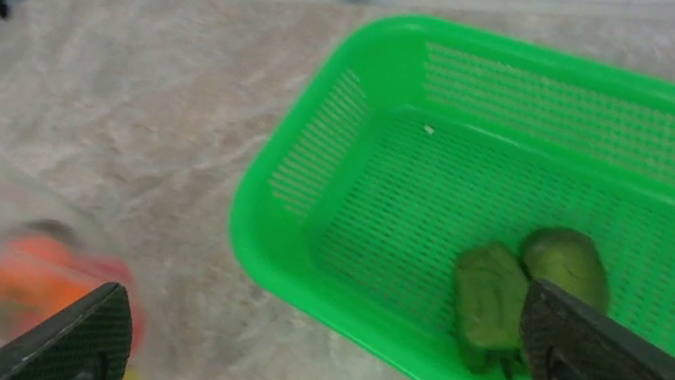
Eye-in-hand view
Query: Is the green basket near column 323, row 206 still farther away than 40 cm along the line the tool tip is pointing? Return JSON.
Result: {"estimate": false}
